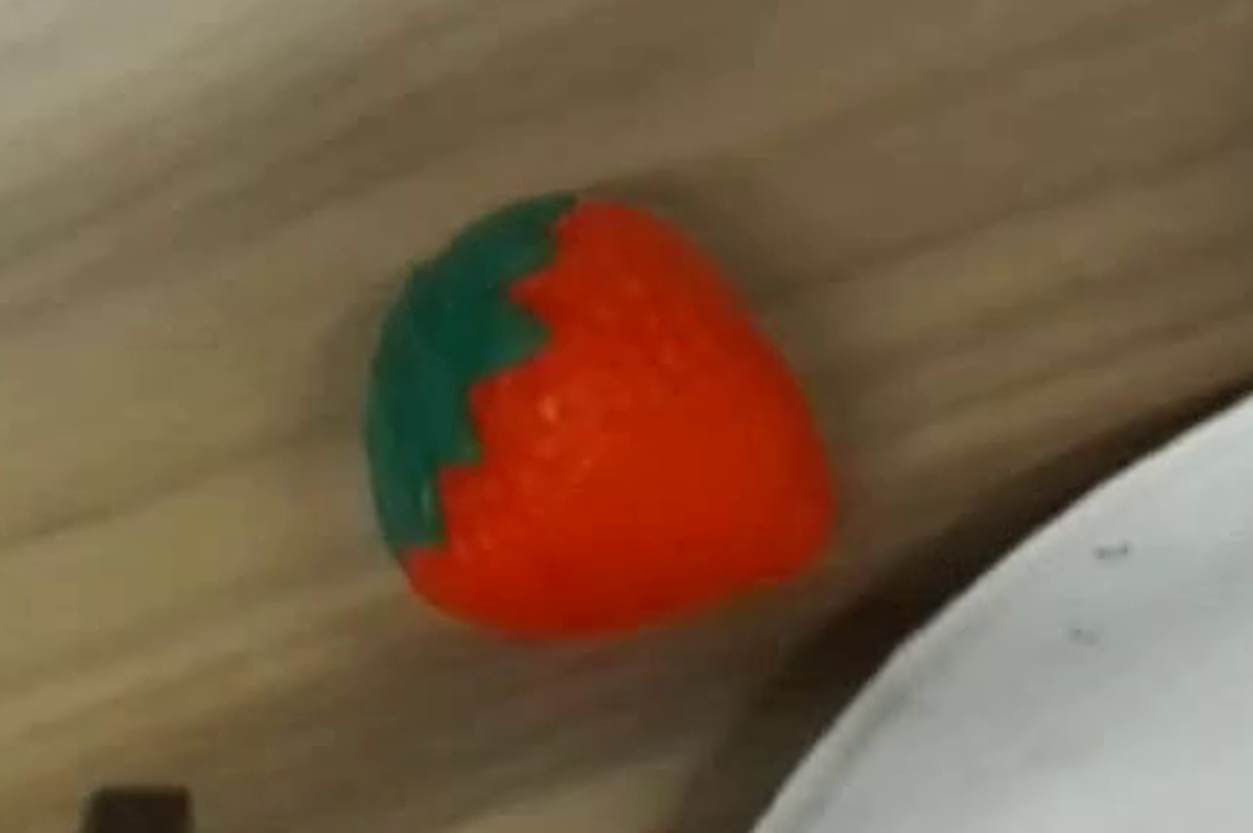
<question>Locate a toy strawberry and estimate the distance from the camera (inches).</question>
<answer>(x=622, y=432), 8.0 inches</answer>
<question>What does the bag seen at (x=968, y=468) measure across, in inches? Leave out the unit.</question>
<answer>not in frame</answer>
